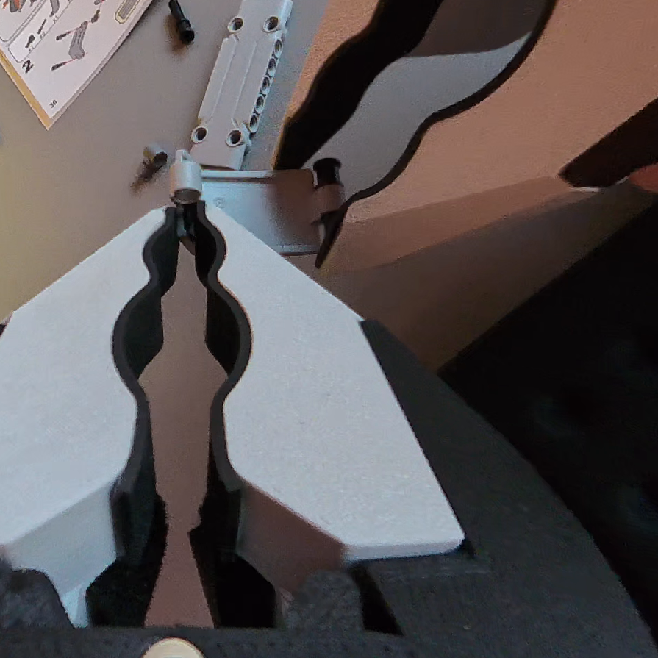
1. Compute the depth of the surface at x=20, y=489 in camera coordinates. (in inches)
Approximately 2.6 in.
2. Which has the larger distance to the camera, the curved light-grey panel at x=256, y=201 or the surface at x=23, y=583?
The curved light-grey panel at x=256, y=201 is further away.
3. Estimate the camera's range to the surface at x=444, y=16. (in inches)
That's 5.5 in.
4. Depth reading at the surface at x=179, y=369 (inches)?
Roughly 8.5 in from the viewpoint.
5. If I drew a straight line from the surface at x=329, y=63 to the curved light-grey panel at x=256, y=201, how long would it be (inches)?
Just about 1.6 in.
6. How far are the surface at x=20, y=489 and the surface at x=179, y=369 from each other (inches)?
That's roughly 5.9 in.
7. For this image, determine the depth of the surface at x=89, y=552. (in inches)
2.7 in.
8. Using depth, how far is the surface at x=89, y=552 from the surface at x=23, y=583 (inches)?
Estimated: 0.5 in.
